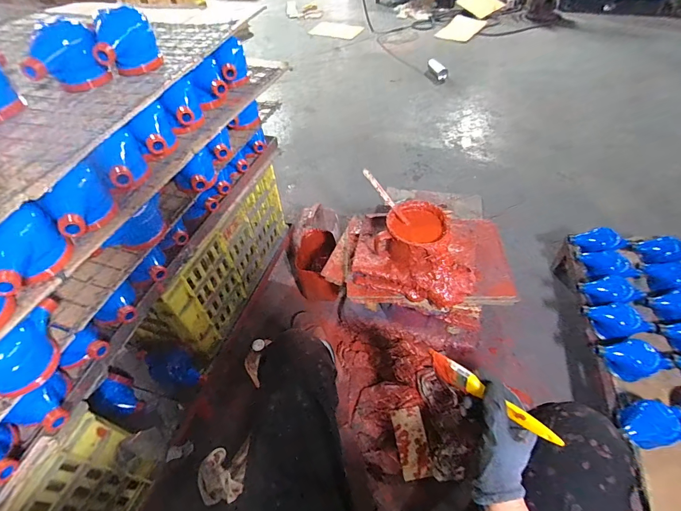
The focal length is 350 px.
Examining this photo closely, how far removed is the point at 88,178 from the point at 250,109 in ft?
1.516

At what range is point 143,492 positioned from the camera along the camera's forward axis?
2.469 ft

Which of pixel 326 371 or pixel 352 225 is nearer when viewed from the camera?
pixel 326 371

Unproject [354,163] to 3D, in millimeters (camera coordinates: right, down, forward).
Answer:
(72, -458, 1755)

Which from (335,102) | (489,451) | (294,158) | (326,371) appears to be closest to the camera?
(489,451)

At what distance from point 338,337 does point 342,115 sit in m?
1.646

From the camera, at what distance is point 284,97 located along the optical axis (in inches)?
98.96

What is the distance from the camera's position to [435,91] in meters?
2.157

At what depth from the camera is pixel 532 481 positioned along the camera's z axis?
46.1 centimetres

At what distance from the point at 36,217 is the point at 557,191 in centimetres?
185.2

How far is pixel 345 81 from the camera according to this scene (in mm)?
2581

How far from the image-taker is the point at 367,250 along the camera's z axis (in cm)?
92.1

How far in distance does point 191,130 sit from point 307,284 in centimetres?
63.1

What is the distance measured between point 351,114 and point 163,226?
74.74 inches

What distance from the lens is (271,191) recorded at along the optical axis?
3.620ft

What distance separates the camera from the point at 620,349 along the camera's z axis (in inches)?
33.22

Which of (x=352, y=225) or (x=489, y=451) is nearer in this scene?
(x=489, y=451)

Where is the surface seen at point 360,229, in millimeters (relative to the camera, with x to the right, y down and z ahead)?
(55, -73, 990)

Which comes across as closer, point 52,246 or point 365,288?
point 52,246

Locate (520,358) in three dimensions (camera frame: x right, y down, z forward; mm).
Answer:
(556, 318, 1089)

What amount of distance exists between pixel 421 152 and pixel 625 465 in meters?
1.586

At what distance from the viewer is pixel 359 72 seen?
2632mm

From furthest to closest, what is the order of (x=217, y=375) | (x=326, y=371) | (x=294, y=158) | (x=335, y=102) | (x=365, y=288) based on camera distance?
(x=335, y=102) → (x=294, y=158) → (x=217, y=375) → (x=365, y=288) → (x=326, y=371)
